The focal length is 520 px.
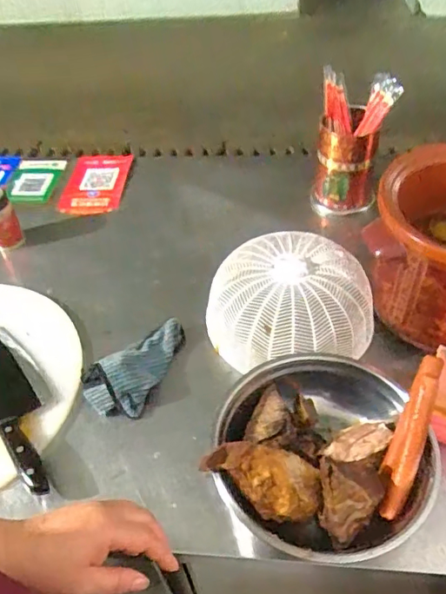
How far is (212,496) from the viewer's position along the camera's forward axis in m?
0.614

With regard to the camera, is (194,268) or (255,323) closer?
(255,323)

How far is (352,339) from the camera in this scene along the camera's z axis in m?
0.702

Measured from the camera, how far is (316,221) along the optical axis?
1.014m

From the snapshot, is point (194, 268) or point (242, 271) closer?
point (242, 271)

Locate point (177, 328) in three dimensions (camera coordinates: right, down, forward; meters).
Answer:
(-0.067, 0.047, 0.764)

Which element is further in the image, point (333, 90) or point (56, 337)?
point (333, 90)

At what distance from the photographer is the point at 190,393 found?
705mm

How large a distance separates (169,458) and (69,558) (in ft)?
0.800

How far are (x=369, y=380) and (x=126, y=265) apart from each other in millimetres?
471

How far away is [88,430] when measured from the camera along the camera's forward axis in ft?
2.216

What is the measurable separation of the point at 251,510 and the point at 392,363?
313 mm

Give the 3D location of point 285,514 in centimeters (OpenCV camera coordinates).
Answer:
(6.7, 23.5, 55.3)

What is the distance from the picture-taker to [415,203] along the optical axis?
2.345 ft

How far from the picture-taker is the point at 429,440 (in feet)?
1.834

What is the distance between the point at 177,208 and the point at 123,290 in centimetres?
26.5

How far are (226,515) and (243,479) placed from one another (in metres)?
0.083

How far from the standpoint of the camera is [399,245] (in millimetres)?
622

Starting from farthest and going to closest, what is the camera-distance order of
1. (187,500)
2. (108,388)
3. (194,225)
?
1. (194,225)
2. (108,388)
3. (187,500)

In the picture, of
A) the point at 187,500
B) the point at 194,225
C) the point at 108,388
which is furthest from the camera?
the point at 194,225

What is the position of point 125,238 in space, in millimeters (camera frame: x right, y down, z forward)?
(-191, -115, 1018)

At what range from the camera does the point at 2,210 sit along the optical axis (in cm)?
92.0

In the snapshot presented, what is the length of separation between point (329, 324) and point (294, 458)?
20.2 centimetres
